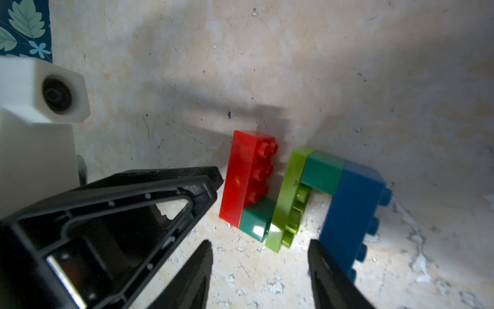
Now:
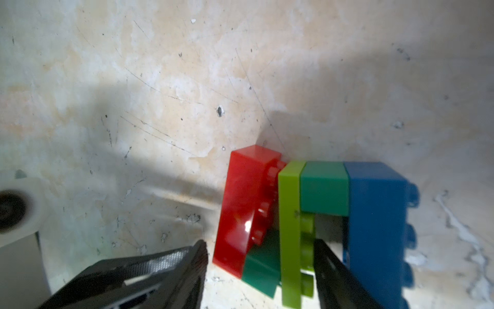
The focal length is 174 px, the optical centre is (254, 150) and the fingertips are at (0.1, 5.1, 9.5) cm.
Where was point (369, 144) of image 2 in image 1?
[337, 144]
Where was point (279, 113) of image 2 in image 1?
[272, 117]
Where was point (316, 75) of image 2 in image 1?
[300, 90]
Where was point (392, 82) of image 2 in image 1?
[354, 97]
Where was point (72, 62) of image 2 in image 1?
[125, 74]
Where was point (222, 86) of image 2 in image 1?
[232, 95]
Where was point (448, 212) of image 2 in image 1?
[395, 200]
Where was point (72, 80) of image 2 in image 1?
[124, 87]
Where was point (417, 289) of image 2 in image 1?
[370, 262]
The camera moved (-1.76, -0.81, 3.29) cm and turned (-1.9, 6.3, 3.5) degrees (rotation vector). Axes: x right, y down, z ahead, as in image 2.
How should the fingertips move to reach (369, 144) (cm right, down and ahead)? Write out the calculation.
Same point in image 1: (337, 144)
Lens distortion: small
Without the rotation = (337, 144) rotated by (1.9, -6.3, -3.5) degrees = (314, 134)
Shift in x = 314 - 369 = -55 px
Pixels from centre = 314 - 254 = 60 px
Depth = (focal length * move right - pixels from centre * move ahead) / shift = (174 * (-1.76) - 60 * 3.29) / (-55) = (-306.24 - 197.4) / (-55) = -503.64 / (-55) = 9.2 cm
Right of the camera = (x - centre x) * depth / focal length = (369 - 254) * 9.2 / 174 = 6.1 cm
Down from the camera = (y - centre y) * depth / focal length = (144 - 150) * 9.2 / 174 = -0.3 cm
From the fingertips = (right, down, depth) - fingertips = (6.1, -0.3, 9.2) - (0.1, 5.1, 9.5) = (6.0, -5.4, -0.3) cm
Would closing now pinch that exact spot? no
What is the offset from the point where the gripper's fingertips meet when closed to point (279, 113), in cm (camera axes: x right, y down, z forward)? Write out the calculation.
Same point in image 1: (272, 117)
Lens distortion: small
Without the rotation = (272, 117) rotated by (1.9, -6.3, -3.5) degrees = (251, 111)
Shift in x = 251 - 279 = -28 px
Pixels from centre = 251 - 254 = -3 px
Depth = (focal length * move right - pixels from centre * move ahead) / shift = (174 * (-1.76) - (-3) * 3.29) / (-28) = (-306.24 - (-9.87)) / (-28) = -296.37 / (-28) = 10.6 cm
Right of the camera ~ 1.5 cm
Down from the camera ~ -2.1 cm
From the fingertips = (right, down, depth) - fingertips = (1.5, -2.1, 10.6) - (0.1, 5.1, 9.5) = (1.4, -7.2, 1.1) cm
Would closing now pinch that exact spot? no
